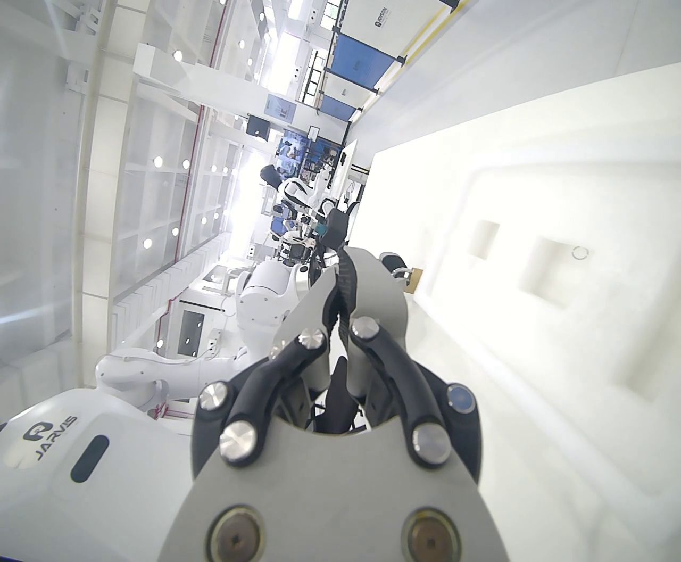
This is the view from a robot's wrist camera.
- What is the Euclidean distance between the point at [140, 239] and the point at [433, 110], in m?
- Roughly 4.7 meters
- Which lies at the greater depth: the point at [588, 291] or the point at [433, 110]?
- The point at [433, 110]
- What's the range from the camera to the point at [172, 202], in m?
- Roughly 4.7 meters
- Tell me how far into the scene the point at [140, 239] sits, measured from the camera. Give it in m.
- Roughly 4.1 meters
